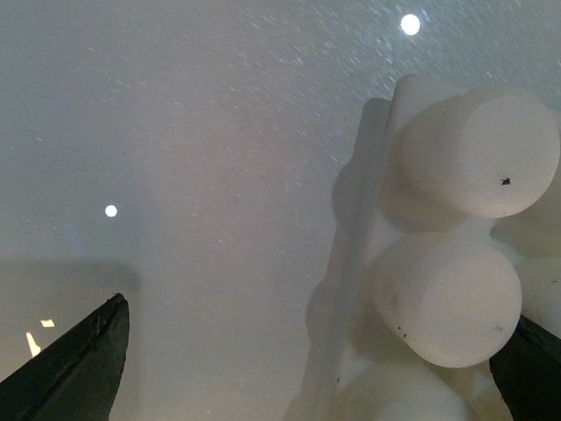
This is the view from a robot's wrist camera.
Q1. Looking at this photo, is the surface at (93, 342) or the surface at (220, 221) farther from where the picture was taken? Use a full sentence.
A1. In this photo, of the surface at (93, 342) and the surface at (220, 221), the more distant one is the surface at (220, 221).

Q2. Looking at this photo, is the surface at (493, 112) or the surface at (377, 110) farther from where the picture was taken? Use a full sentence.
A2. In this photo, of the surface at (493, 112) and the surface at (377, 110), the more distant one is the surface at (377, 110).

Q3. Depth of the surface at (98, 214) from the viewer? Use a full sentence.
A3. The camera sees the surface at (98, 214) at a depth of 10.9 centimeters.

